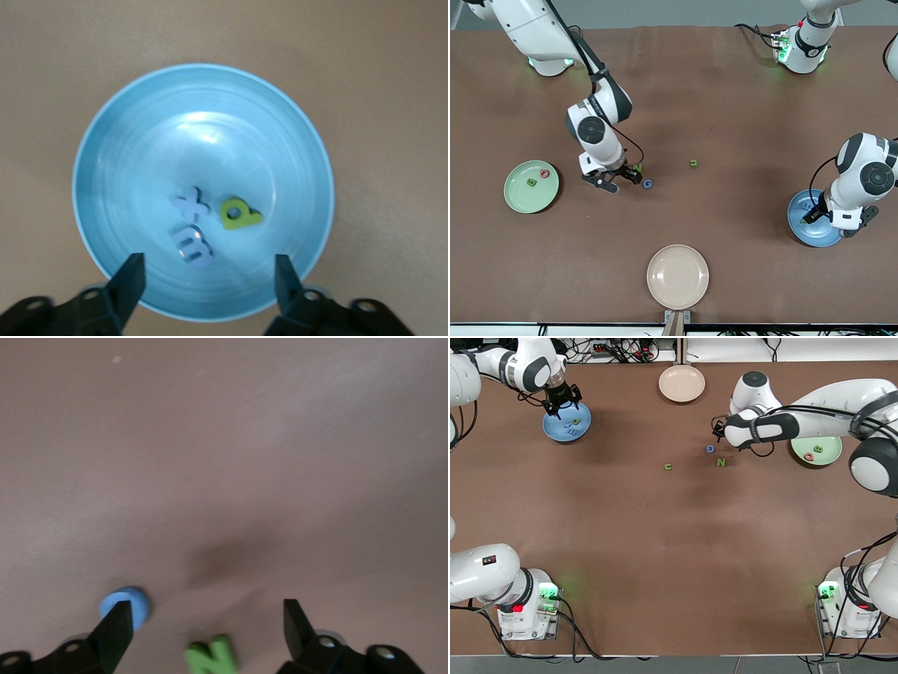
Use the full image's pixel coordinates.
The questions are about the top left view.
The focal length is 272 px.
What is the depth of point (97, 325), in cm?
8.5
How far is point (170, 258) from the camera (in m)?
0.232
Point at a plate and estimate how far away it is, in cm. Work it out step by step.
Position in the image: (203, 74)
Edge pixels: (104, 274), (301, 110)
Size in pixels = sqrt((301 - 104)^2 + (274 - 110)^2) = 256 px
Real size: about 19.6 cm
Distance = focal length * real size / size in pixels = 272 * 19.6 / 256 = 20.8 cm
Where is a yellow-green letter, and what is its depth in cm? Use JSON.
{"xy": [240, 215], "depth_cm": 22.1}
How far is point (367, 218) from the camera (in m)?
0.224
